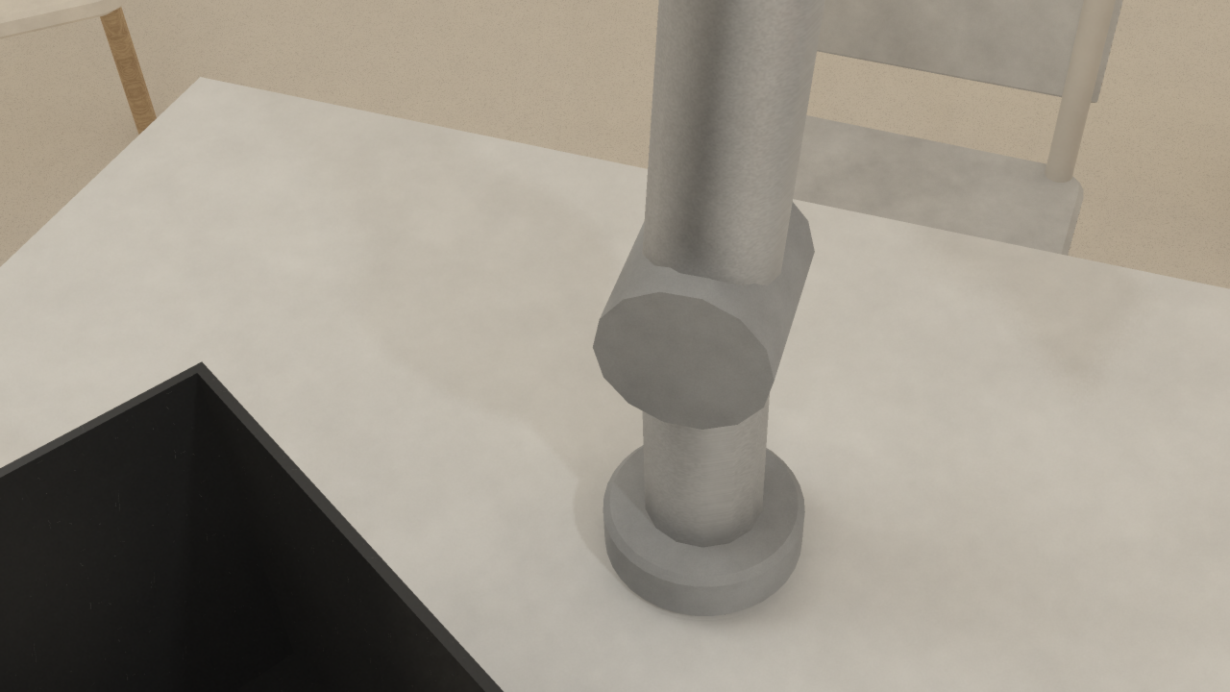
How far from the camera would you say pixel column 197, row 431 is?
62.3 cm.
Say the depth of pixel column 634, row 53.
248.2 cm.
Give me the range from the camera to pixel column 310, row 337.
94.4 cm.
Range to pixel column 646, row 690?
73.9 cm.
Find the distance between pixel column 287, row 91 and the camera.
243.1 cm.
